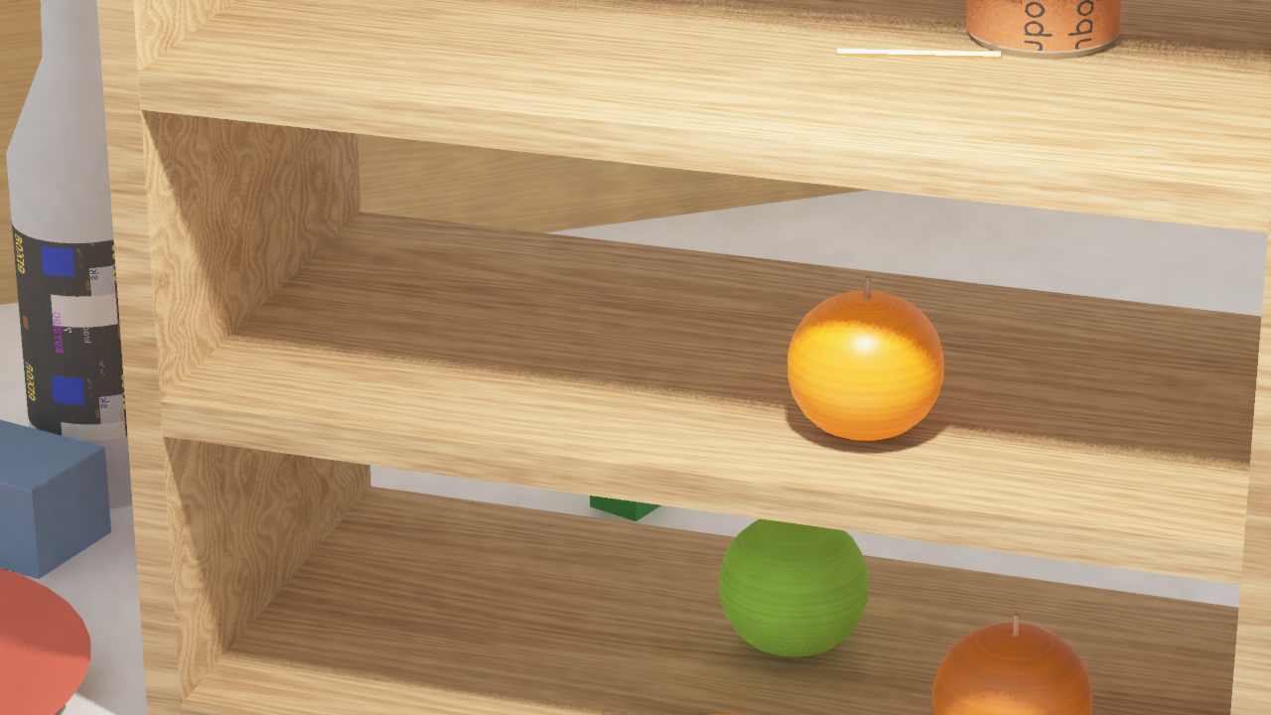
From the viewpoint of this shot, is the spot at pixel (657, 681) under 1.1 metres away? nope
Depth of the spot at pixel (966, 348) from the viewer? 1.55 metres
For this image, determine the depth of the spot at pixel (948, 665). 1.49 metres
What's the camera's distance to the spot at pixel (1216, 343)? 1.55 metres
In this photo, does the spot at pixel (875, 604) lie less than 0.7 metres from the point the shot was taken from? nope
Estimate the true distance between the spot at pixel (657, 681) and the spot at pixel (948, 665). 0.16 metres
